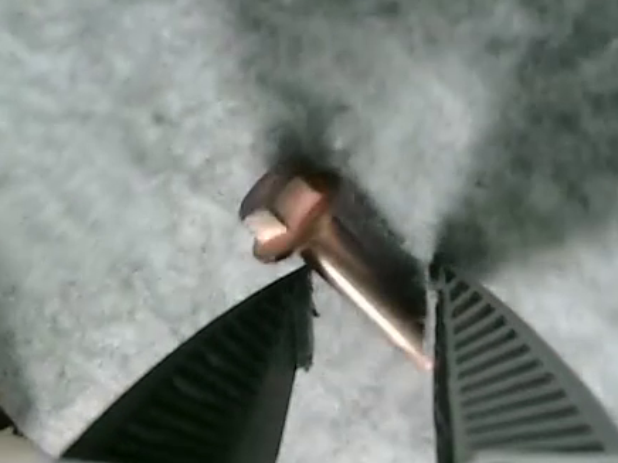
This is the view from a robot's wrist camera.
What's the depth to the bolt near (319, 247)? Round it. Answer in a sentence. Its depth is about 12 cm.
In terms of distance from the camera, does the surface at (469, 2) exceed the surface at (167, 75)? No
Quick one: depth of the surface at (346, 273)? Round it. Answer in a sentence. The camera is 12 cm from the surface at (346, 273).
40 cm — is the surface at (58, 364) closer than that to the camera? Yes
Depth of the surface at (537, 176) from the viewer? Round it. Tell me briefly. Around 11 cm.
